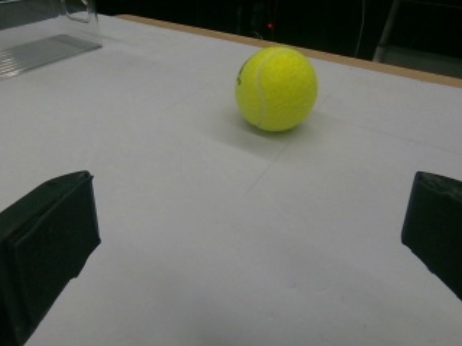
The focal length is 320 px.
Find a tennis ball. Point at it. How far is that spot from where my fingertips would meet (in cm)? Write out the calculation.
Where the fingertips would meet: at (248, 191), depth ≈ 11.2 cm
Tennis ball: at (276, 92), depth ≈ 22.5 cm
Ahead = object depth − fingertip depth = 22.5 − 11.2 = 11.3 cm
Right of the fingertips ≈ 2.9 cm
Down from the fingertips ≈ -6.4 cm
Straight-line distance = √(ahead² + right² + down²) = √(11.3² + 2.9² + (-6.4)²) = 13.3 cm
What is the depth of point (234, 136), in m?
0.261
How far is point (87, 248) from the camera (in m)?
0.082
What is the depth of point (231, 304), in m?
0.147
